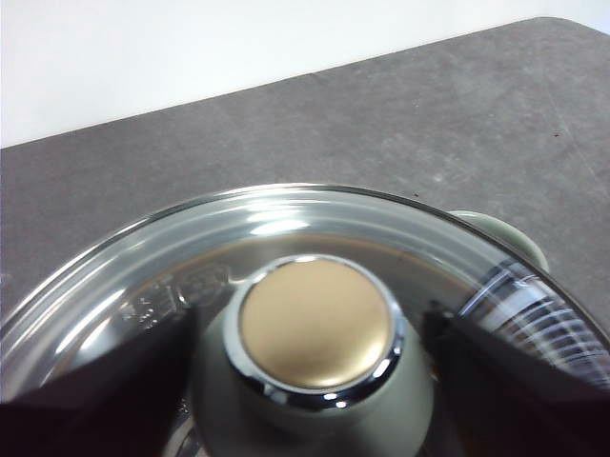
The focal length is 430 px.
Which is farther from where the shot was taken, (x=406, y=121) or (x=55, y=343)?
(x=406, y=121)

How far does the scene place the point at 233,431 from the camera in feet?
0.349

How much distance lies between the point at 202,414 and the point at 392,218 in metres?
0.152

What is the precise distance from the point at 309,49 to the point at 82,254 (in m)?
0.504

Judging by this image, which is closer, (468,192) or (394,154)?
(468,192)

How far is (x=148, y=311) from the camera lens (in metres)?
0.215

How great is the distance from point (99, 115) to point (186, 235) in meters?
0.390

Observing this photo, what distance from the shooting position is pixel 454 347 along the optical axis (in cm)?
11.0

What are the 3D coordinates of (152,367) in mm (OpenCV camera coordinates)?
(-37, 32, 100)

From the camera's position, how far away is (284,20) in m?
0.575

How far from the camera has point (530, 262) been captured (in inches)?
7.45

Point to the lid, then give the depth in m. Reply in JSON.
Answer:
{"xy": [143, 277], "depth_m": 0.217}

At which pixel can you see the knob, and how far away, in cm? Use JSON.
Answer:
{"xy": [315, 324], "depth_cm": 10.8}

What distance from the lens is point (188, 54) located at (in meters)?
0.541

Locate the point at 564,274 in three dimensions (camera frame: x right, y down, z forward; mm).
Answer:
(217, 39, 374)

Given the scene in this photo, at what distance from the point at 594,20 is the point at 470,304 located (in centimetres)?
93.9

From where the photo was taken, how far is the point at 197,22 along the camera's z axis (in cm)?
52.2

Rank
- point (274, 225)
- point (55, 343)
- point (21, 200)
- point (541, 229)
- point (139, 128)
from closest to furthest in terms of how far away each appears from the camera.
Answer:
point (55, 343) → point (274, 225) → point (541, 229) → point (21, 200) → point (139, 128)

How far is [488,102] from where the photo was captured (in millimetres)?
581
